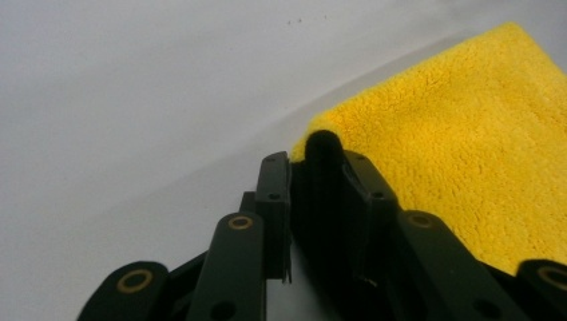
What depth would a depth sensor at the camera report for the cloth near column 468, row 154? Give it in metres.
0.105
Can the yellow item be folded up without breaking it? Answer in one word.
Yes
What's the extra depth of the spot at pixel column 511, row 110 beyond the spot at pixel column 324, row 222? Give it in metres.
0.033
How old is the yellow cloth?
Can't tell from the photo.
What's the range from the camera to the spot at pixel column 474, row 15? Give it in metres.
0.172
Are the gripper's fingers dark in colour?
Yes, the gripper's fingers are black.
